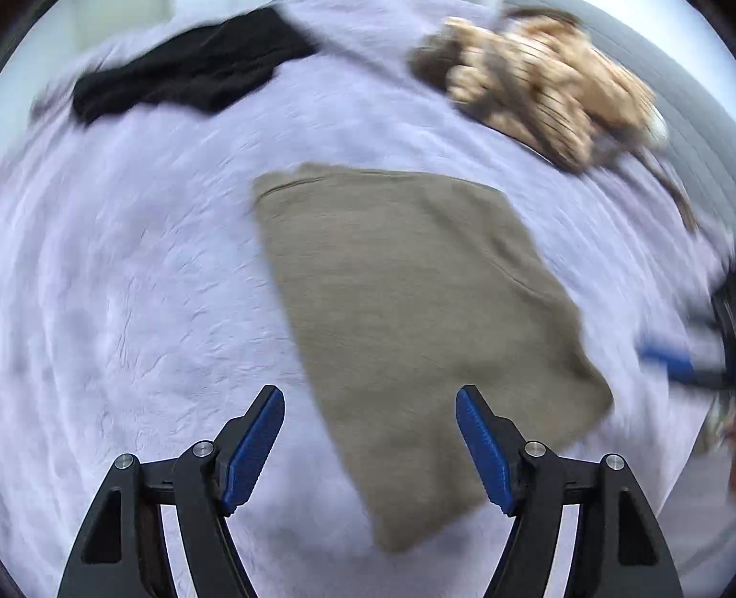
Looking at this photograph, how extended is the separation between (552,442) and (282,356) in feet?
0.719

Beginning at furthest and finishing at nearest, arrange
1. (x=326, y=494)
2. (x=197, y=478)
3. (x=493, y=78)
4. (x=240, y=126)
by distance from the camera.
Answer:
(x=493, y=78) > (x=240, y=126) > (x=326, y=494) > (x=197, y=478)

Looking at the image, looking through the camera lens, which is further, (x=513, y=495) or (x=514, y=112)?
(x=514, y=112)

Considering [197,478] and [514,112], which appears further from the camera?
[514,112]

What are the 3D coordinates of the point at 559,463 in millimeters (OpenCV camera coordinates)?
(53, 45, 59)

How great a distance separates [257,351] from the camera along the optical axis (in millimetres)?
192

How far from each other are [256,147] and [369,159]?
128 mm

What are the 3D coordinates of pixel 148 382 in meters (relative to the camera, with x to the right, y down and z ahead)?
(-0.159, 0.059, 0.164)

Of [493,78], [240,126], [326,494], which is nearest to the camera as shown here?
[326,494]

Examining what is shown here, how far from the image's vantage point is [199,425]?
6.07 inches

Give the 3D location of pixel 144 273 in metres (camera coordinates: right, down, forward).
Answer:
(-0.189, -0.024, 0.197)

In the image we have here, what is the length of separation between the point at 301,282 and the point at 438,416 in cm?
13.7

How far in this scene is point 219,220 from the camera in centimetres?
23.1

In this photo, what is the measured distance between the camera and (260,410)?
0.307 feet

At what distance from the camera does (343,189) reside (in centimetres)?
25.2

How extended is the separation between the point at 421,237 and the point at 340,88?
332mm

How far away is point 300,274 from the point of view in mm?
218

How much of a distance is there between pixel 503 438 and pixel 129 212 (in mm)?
340

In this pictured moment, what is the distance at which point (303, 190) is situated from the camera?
0.249m

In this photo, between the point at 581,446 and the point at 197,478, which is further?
the point at 581,446

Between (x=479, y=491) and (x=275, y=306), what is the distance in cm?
20.2

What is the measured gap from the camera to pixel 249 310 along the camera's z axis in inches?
8.02

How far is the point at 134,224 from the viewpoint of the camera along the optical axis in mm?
211
